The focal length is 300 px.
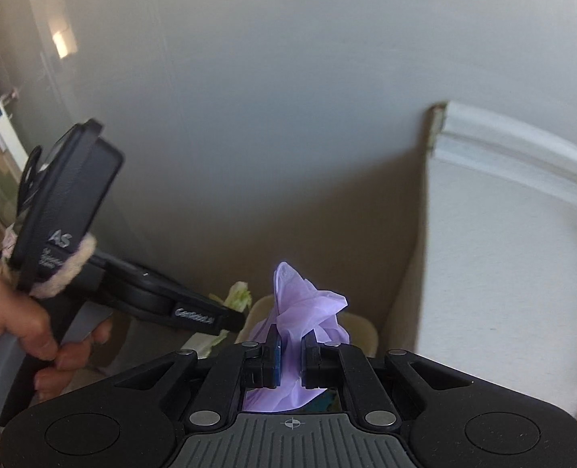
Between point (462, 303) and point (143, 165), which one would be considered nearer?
point (462, 303)

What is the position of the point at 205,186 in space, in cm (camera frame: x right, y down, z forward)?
(-15.1, -8.7, 52.8)

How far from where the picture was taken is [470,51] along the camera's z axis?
221mm

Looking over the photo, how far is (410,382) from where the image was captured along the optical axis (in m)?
0.064

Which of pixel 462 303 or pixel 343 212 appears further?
pixel 343 212

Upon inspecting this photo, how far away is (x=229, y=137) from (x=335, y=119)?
6.51 inches

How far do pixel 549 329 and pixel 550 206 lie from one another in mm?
169

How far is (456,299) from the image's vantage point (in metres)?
0.190

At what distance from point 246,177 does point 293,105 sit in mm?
159

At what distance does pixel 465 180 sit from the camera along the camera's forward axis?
0.277 metres

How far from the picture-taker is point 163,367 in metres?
0.074

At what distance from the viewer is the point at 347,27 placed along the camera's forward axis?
0.841ft

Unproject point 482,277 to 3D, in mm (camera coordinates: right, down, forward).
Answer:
(152, 32, 199)

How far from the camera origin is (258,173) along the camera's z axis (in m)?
0.460

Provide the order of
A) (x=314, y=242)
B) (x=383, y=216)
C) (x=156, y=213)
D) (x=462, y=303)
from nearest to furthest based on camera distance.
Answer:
(x=462, y=303) < (x=383, y=216) < (x=314, y=242) < (x=156, y=213)

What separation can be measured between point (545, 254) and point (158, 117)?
555 millimetres

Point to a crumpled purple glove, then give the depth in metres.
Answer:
(304, 302), 0.129 metres

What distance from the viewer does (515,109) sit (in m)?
0.239
